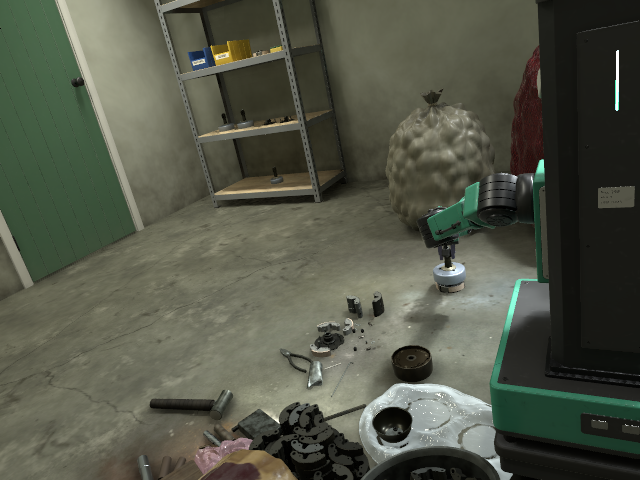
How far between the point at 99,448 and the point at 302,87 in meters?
2.651

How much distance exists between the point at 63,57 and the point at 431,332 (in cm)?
274.4

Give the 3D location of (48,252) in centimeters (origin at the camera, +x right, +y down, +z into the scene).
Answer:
(-159.2, 7.3, 282.0)

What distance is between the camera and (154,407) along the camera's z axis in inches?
55.34

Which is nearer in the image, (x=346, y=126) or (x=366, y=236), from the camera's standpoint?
(x=366, y=236)

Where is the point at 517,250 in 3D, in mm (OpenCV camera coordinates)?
(785, 42, 1910)

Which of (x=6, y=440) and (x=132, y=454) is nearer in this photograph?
(x=132, y=454)

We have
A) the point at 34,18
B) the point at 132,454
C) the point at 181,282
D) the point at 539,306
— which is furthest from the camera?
the point at 34,18

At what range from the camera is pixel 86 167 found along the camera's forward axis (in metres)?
3.040

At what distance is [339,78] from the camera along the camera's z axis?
10.487 feet

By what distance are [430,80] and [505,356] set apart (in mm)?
2354

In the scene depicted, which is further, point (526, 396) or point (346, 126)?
point (346, 126)

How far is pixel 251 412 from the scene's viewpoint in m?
1.316

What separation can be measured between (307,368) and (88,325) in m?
1.133

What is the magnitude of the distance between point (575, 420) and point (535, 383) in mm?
82

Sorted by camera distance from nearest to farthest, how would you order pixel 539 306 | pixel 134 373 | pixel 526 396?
pixel 526 396 → pixel 539 306 → pixel 134 373

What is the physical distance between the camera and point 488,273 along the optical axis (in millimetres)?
1782

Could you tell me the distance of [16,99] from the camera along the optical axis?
2.667m

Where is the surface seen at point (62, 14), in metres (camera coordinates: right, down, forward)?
(-1.549, -1.357, 2.892)

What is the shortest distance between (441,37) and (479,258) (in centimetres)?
155.4

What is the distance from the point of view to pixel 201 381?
1.502 meters

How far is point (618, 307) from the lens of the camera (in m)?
0.771

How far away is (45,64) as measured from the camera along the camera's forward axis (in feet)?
9.222
